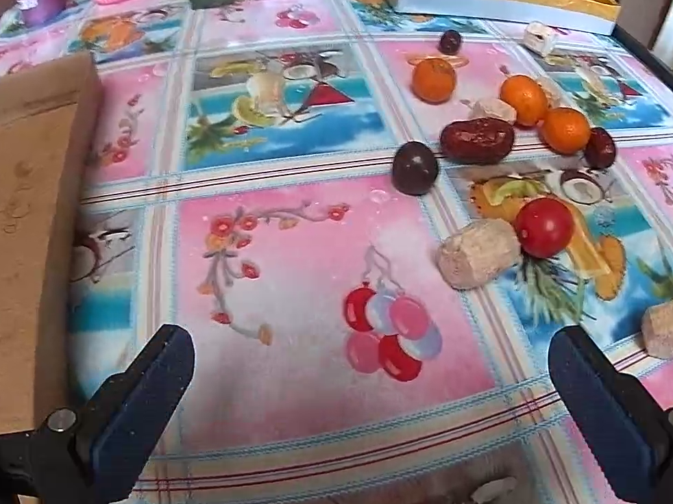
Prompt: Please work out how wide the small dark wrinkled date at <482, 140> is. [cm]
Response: 2.6cm

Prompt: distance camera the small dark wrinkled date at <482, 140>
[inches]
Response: 8.9in

